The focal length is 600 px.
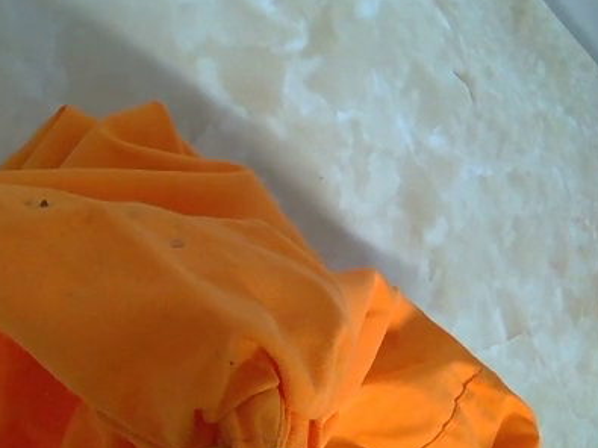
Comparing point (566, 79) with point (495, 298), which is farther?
point (566, 79)

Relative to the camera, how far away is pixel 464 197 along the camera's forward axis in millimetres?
395

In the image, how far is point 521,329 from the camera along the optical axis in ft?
1.413

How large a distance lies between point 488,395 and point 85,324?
0.211 meters

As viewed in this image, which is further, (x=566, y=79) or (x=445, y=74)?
(x=566, y=79)

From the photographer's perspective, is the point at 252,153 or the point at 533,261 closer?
the point at 252,153

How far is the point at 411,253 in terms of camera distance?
0.355 m

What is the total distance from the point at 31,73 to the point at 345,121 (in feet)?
0.545

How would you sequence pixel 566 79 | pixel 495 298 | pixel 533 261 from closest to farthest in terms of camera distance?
pixel 495 298
pixel 533 261
pixel 566 79

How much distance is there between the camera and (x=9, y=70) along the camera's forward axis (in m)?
0.212

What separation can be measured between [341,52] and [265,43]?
0.171ft

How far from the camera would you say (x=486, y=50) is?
426 mm

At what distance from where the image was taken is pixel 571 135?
0.501m

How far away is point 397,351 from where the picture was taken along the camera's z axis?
263 mm

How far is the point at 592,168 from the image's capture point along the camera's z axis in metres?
0.522

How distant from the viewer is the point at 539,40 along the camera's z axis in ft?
1.569

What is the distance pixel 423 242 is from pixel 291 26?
14.7 centimetres

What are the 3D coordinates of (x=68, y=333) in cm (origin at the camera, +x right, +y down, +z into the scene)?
(-4.4, 2.1, 10.8)

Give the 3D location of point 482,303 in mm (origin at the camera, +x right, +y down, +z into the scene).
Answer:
(119, 53, 400)

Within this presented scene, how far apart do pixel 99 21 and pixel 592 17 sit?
0.454 m

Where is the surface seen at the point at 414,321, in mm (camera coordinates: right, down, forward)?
(52, 45, 277)

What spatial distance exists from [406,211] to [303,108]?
0.092 m

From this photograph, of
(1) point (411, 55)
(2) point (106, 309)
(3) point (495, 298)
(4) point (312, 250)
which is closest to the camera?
(2) point (106, 309)
